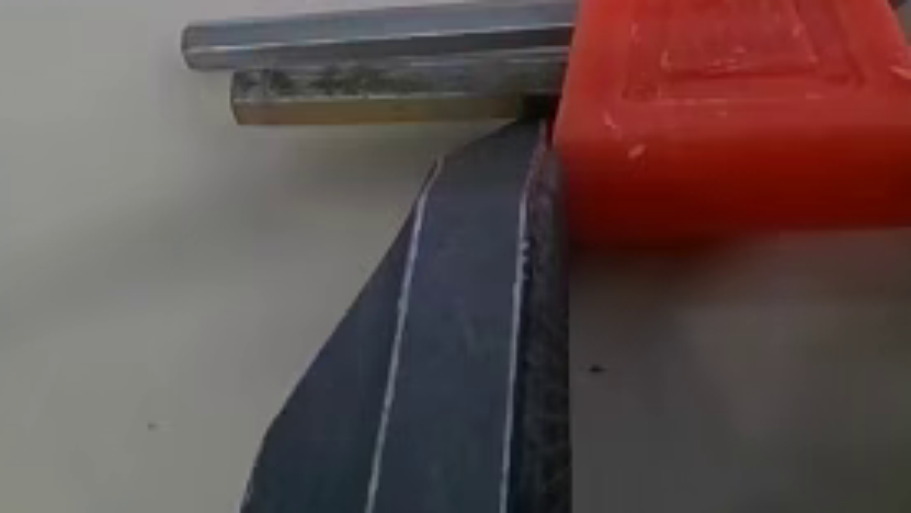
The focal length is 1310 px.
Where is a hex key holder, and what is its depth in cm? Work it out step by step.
Pixel: (751, 18)
Endpoints: (580, 15), (889, 1)
Apparent span = √((889 − 580)² + (15 − 1)²) = 309 px
Physical span ≈ 2.3 cm
Distance = focal length × physical span ÷ apparent span = 1310 × 2.3 ÷ 309 = 9.8 cm
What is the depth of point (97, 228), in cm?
11.3
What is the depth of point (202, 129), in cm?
11.8
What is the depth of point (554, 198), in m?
0.087
